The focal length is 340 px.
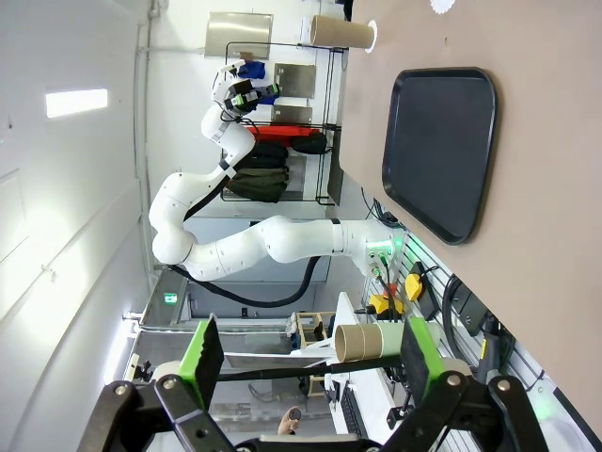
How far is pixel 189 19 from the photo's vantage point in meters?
3.480

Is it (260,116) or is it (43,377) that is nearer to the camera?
(43,377)

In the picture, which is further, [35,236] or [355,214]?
[355,214]

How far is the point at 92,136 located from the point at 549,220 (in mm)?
3465

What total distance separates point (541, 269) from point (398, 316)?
670 mm

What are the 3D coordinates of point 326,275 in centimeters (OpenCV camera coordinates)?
(36.4, 64.3, 514.2)

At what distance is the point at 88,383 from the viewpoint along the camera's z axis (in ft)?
8.956

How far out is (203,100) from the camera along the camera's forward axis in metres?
3.937

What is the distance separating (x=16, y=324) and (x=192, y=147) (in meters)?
3.088

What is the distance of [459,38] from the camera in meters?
0.430

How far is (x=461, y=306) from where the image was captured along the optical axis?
2.158ft

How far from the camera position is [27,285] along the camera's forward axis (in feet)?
6.057

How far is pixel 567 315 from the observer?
26.5 centimetres

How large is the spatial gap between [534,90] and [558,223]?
15.4 cm

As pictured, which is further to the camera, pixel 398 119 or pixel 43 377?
pixel 43 377

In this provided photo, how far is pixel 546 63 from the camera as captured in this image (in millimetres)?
273

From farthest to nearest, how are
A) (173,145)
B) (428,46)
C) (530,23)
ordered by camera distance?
(173,145) > (428,46) > (530,23)

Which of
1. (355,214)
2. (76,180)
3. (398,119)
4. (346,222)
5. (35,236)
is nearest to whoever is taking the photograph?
(398,119)

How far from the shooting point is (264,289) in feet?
17.713

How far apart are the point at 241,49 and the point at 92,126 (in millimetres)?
2050

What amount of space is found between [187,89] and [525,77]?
4247 mm

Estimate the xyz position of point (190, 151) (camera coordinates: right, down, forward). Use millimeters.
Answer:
(-1465, -1067, 4182)

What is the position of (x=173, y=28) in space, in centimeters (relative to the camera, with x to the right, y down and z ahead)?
(-160.9, -253.9, 348.7)
